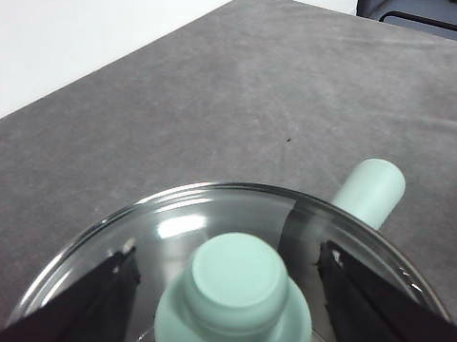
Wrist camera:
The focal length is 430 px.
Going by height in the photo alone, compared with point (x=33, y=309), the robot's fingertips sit higher.
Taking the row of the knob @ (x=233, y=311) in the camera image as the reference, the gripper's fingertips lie above it.
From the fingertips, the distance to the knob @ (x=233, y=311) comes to 1.5 centimetres.
